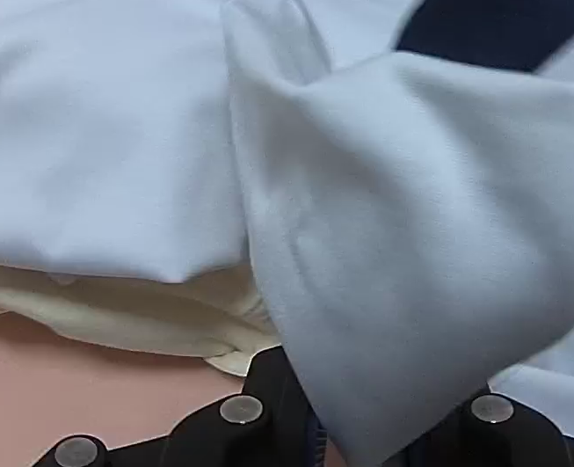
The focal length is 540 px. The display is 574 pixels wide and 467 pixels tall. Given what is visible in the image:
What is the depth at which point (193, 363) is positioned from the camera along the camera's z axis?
20.7 centimetres

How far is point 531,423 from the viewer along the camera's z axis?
7.4 centimetres

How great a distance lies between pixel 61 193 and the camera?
0.13 meters

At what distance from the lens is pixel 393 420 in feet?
0.26

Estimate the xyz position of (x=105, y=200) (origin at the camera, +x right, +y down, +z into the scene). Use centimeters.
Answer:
(-4.3, -0.7, 12.5)

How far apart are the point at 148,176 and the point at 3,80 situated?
48 mm

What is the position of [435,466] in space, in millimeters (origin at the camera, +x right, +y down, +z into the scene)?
(21, 36, 76)

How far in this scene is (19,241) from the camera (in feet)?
0.42

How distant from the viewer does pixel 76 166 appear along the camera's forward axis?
0.413ft

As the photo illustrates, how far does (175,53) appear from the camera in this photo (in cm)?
12.7

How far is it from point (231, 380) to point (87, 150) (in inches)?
4.51

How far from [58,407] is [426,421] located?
17.2 centimetres

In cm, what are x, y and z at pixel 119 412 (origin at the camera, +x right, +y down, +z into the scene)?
(-6.7, 7.1, 20.0)

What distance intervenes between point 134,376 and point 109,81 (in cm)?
12.4

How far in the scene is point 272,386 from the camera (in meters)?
0.09

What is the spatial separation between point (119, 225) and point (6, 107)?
0.04 m

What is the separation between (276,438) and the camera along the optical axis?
0.265 feet
